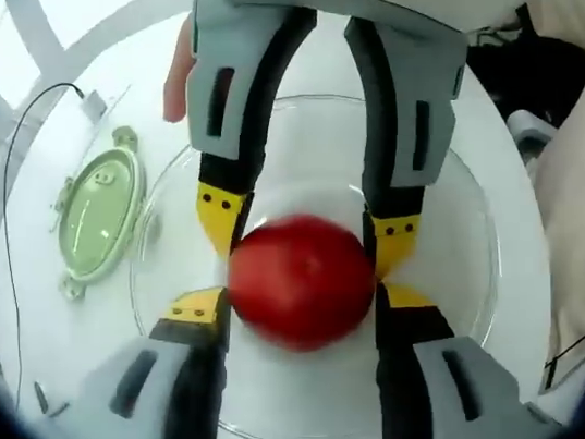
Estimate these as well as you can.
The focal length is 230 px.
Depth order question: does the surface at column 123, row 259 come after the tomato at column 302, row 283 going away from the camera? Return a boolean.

True

